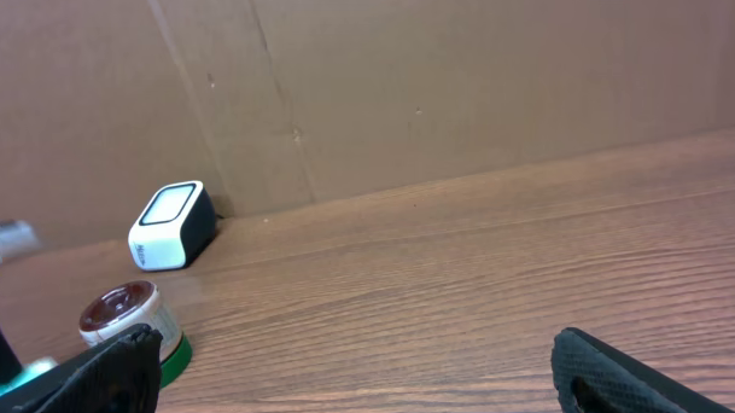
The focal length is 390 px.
Question: Tell me how far it is between the spot at (445, 327) and the spot at (395, 104). Report lengths in meters.
Answer: 0.345

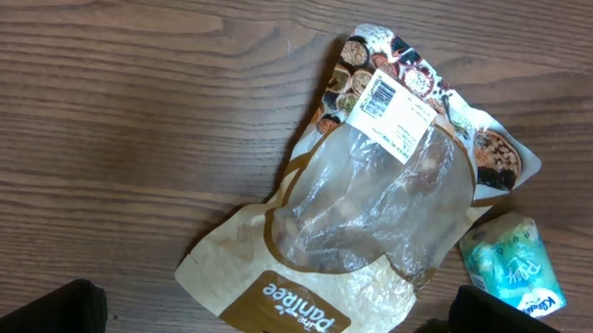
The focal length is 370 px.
Question: Tell me how far it is between the spot at (419, 275) and the spot at (45, 2). Report lengths in meters.
Answer: 0.304

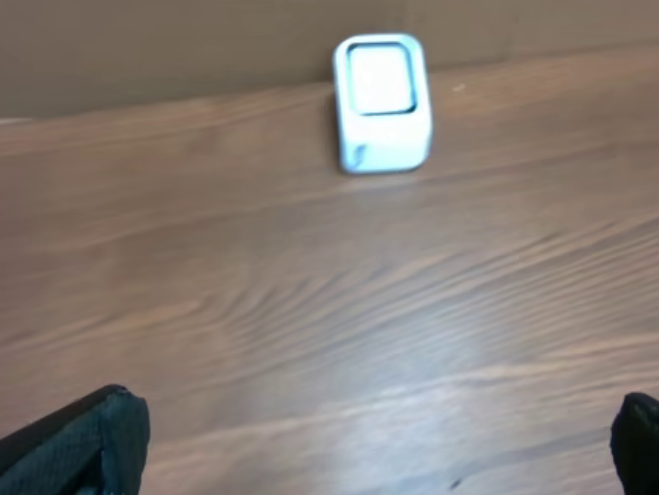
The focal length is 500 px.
Question: Tell me how far it is between the spot at (296, 422) and the spot at (506, 114). Report lengths in meters.
Answer: 0.422

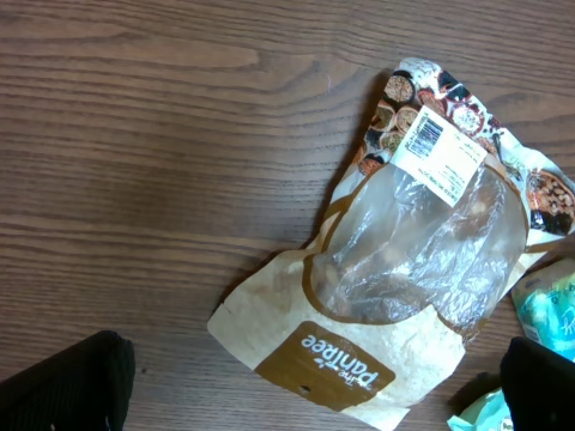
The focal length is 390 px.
Question: Tell me how far it is between the spot at (307, 328) and the spot at (14, 365). Report lengths in meters.
Answer: 0.198

